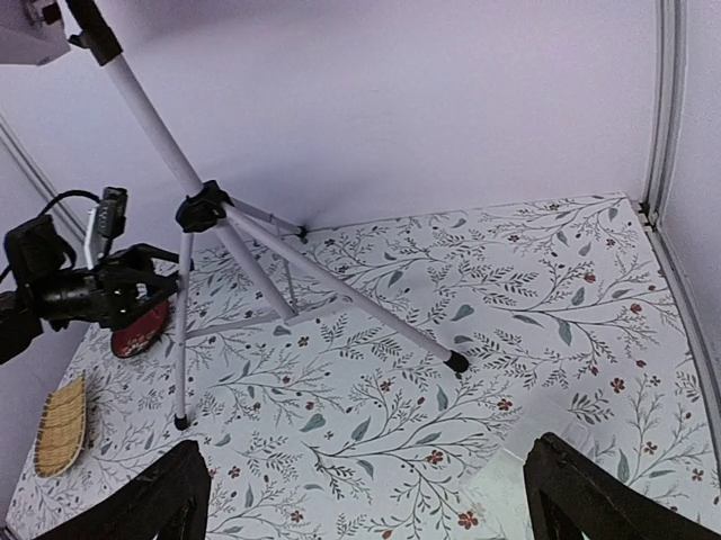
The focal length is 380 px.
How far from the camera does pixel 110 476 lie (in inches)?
17.50

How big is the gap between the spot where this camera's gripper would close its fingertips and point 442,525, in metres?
0.296

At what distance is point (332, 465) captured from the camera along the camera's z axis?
382mm

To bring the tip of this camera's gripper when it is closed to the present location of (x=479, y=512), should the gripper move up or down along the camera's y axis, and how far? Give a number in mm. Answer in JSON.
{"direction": "down", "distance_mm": 179}

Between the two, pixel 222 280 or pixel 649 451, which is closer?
pixel 649 451

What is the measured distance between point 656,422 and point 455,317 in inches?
10.67

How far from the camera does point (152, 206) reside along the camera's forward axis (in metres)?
0.704

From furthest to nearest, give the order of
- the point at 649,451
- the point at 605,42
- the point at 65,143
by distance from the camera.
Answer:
the point at 65,143, the point at 605,42, the point at 649,451

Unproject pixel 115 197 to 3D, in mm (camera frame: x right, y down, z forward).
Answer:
(-262, -74, 345)

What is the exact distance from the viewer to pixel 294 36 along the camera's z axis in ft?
1.390

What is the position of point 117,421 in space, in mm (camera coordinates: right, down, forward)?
(-410, 258, 518)

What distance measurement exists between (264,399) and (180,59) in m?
0.495

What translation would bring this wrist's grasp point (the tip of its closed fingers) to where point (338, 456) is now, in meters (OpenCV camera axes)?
(-0.028, 0.156, 0.295)

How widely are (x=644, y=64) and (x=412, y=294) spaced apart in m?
0.450

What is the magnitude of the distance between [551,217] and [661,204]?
19.2 cm

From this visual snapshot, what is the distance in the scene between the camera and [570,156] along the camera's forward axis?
19.07 inches

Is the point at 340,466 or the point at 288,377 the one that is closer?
the point at 340,466

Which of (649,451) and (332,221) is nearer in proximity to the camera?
(649,451)

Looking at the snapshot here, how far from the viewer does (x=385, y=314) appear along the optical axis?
385 millimetres

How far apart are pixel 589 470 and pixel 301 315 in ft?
1.616

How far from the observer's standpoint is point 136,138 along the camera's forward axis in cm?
57.6

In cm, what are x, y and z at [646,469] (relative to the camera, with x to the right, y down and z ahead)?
(27.2, 19.4, 26.3)

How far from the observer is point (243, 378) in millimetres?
506

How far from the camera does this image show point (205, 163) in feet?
1.975

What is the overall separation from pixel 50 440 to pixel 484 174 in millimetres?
905

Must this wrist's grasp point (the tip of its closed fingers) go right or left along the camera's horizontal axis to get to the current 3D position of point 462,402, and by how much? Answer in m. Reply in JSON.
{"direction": "right", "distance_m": 0.106}

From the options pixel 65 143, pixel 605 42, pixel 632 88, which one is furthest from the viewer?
pixel 65 143
